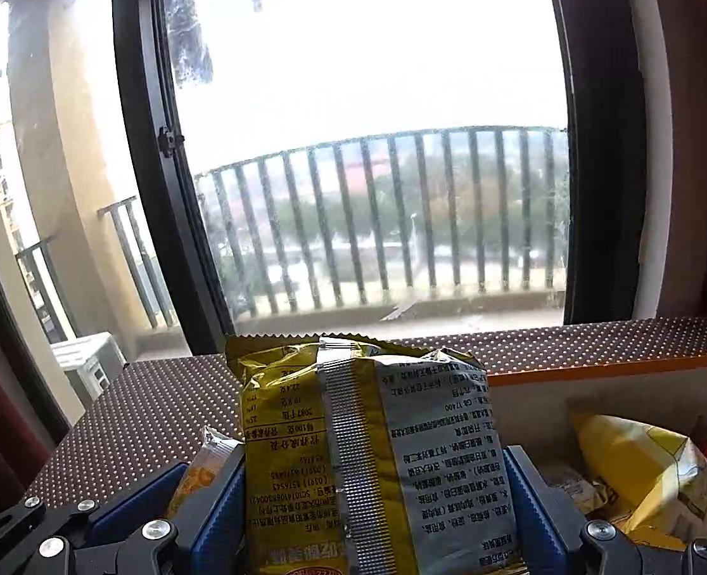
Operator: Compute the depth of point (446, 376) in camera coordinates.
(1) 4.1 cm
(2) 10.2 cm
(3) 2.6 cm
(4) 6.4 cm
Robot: (2)
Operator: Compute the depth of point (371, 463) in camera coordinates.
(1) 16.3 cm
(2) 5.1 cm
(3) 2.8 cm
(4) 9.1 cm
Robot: (4)
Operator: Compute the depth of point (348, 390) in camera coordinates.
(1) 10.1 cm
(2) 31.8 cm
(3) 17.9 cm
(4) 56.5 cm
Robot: (1)
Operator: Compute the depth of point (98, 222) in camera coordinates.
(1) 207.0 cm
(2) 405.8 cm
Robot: (1)
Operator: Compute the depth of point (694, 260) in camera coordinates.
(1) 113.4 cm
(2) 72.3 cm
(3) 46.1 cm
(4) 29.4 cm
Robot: (3)
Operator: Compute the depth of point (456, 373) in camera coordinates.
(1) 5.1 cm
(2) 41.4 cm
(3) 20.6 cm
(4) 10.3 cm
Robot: (4)
